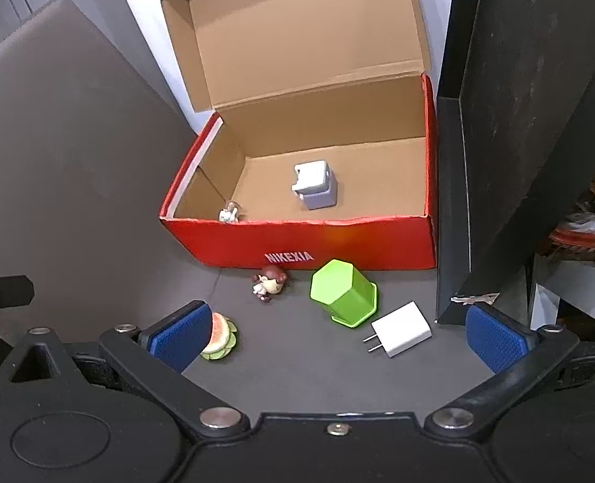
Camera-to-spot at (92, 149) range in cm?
41.6 centimeters
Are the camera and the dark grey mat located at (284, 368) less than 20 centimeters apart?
no
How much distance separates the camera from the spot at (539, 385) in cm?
6.4 centimeters
